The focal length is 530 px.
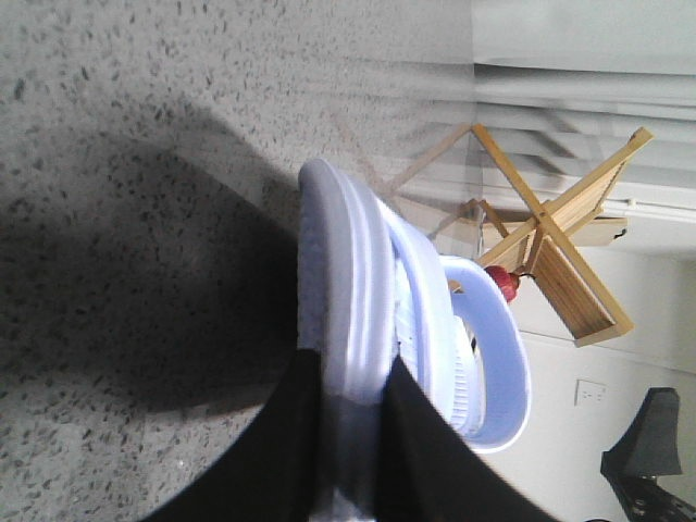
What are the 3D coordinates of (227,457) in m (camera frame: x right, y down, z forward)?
(-0.017, 0.030, 0.074)

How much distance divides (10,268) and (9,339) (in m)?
0.016

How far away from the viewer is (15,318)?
4.53 inches

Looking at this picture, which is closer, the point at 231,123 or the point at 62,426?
the point at 62,426

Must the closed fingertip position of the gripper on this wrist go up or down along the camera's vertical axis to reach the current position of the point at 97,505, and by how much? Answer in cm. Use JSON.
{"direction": "down", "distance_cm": 4.0}

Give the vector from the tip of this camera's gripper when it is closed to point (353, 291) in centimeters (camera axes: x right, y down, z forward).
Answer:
(0.1, -2.3, -1.3)

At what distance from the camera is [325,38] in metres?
0.253

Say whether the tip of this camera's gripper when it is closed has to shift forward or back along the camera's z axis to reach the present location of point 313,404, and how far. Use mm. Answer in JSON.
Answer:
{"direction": "back", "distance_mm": 25}

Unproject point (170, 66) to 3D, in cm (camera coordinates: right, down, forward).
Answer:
(-5.0, -4.8, 15.0)

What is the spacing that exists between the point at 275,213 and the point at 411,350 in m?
0.102

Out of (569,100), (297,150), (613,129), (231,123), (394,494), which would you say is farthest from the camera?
(613,129)

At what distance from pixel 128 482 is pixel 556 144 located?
42.43 inches

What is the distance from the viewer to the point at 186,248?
0.171 meters

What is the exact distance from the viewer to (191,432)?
19.2 cm

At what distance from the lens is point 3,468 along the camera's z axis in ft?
0.386

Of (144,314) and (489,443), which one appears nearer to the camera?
(144,314)

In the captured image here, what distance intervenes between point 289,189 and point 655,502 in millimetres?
369

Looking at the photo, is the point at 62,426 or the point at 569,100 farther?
the point at 569,100

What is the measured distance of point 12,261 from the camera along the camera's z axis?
112 mm

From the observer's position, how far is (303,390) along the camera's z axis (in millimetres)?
93

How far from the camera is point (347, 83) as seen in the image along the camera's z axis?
290mm

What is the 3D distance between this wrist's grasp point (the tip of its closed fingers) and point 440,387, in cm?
4.0

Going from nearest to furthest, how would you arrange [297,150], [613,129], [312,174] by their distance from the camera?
[312,174] → [297,150] → [613,129]

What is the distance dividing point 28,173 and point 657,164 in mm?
1183

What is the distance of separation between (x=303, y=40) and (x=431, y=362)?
151 millimetres

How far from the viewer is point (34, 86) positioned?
0.111 metres

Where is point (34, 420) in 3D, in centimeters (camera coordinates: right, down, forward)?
(-7.2, 4.1, 12.4)
